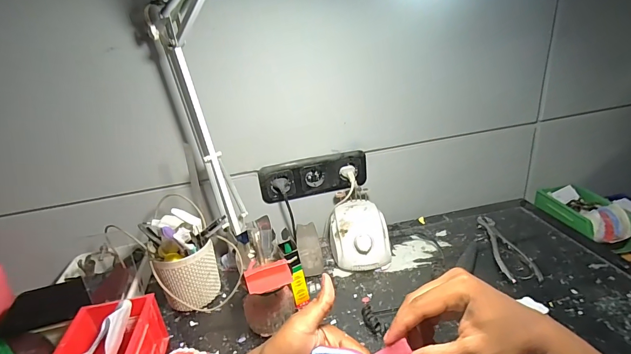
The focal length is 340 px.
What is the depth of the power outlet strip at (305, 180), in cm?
70.3
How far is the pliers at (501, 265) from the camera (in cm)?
64.3
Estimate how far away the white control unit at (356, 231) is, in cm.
66.0
